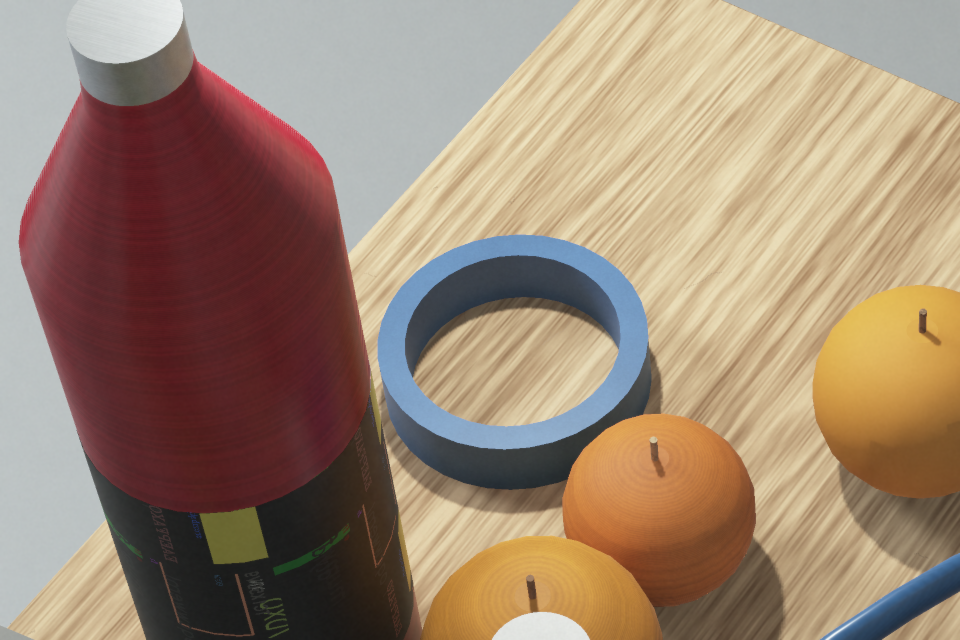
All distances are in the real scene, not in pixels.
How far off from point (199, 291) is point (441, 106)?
4.623 feet

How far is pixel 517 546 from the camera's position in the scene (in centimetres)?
94.8

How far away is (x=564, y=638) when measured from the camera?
0.843m

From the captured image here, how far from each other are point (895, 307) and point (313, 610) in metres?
0.227

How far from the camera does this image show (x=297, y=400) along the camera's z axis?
0.833 meters

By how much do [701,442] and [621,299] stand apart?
0.096m

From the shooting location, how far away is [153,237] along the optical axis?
784 mm

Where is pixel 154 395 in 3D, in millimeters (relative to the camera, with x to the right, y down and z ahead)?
(-88, 20, 814)

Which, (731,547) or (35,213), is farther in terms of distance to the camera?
(731,547)

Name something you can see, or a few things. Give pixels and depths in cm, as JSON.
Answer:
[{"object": "bottle", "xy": [213, 348], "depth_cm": 79.9}]

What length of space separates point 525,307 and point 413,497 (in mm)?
91

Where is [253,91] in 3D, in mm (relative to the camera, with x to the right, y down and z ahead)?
(-167, -169, 2218)

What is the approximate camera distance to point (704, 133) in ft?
3.731

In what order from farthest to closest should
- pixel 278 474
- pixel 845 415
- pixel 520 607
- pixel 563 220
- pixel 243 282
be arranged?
pixel 563 220
pixel 845 415
pixel 520 607
pixel 278 474
pixel 243 282

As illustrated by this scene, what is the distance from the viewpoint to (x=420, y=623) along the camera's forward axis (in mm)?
989

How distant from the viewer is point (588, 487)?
3.208ft

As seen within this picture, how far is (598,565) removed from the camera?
94.2 centimetres

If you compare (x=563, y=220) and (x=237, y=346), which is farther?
(x=563, y=220)
